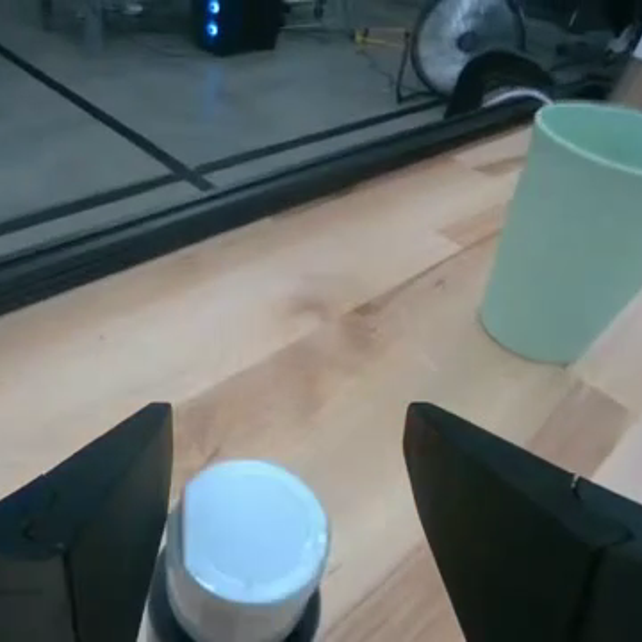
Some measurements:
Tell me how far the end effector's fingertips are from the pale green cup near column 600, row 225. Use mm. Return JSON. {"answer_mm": 191}
